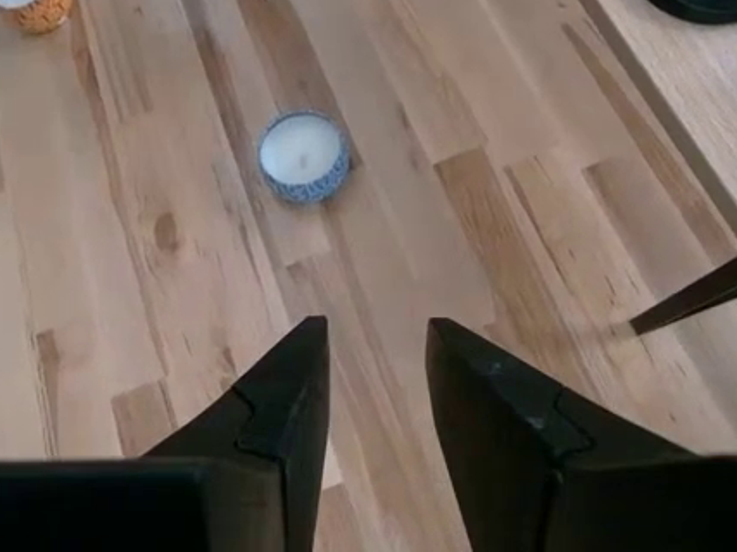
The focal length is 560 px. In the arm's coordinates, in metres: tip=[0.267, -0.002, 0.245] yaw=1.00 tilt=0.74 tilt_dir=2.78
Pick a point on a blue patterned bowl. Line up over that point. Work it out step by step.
Blue patterned bowl: pixel (306, 145)
Spot straight below the gripper: (428, 419)
Error right in the image: about -0.071 m
Error up in the image: about 0.179 m
Image right, in the arm's axes = (cos(yaw), sin(yaw)) = (cos(1.00), sin(1.00)) = (0.540, 0.841)
Image up, in the arm's axes = (-sin(yaw), cos(yaw)) = (-0.841, 0.540)
Move = error right * image right + error up * image up = -0.071 * (0.540, 0.841) + 0.179 * (-0.841, 0.540) = (-0.189, 0.037) m
New position = tip + move = (0.267, -0.002) + (-0.189, 0.037) = (0.078, 0.035) m
Distance to move = sqrt((-0.189)^2 + 0.037^2) = 0.193 m
Lined up to begin with (within 0.02 m)? 0.193 >= 0.02, so no
